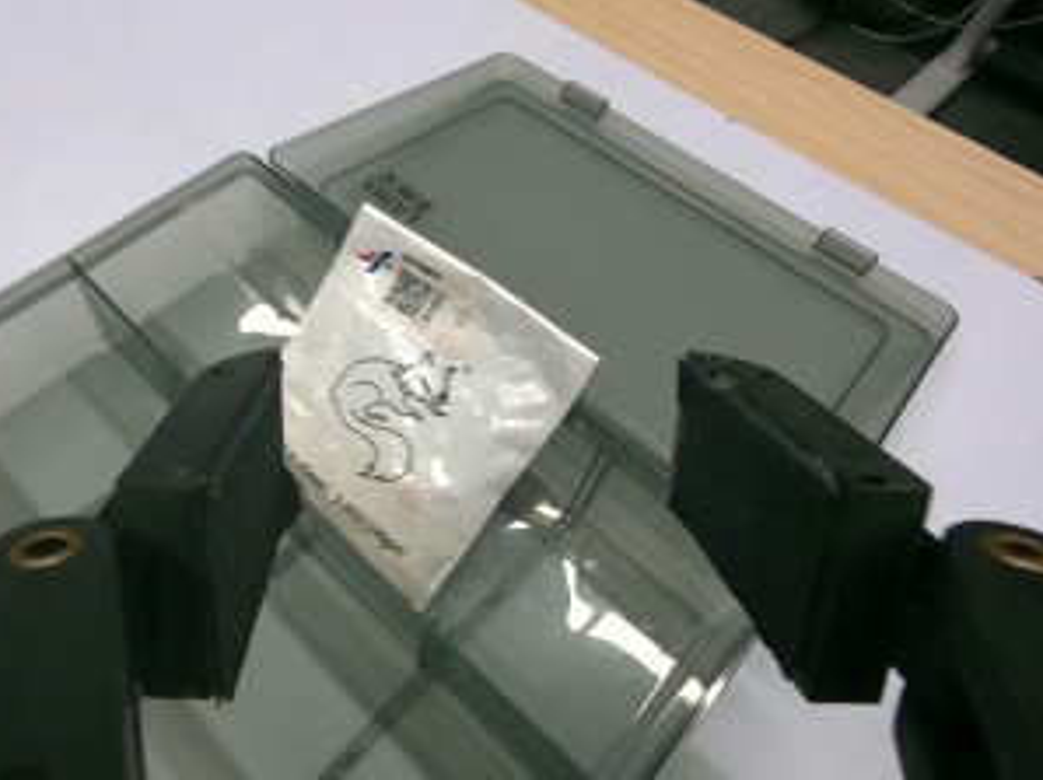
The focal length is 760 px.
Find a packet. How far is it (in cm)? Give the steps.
Position in the image: (421, 407)
Edge pixels: (320, 508), (487, 279)
Apparent size = √((487 - 320)² + (508 - 279)²) = 283 px
Real size ≈ 7.6 cm
Distance = focal length × real size / apparent size = 760 × 7.6 / 283 = 20.4 cm
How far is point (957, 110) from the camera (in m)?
1.365
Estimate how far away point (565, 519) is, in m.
0.216
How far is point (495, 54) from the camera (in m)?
0.340
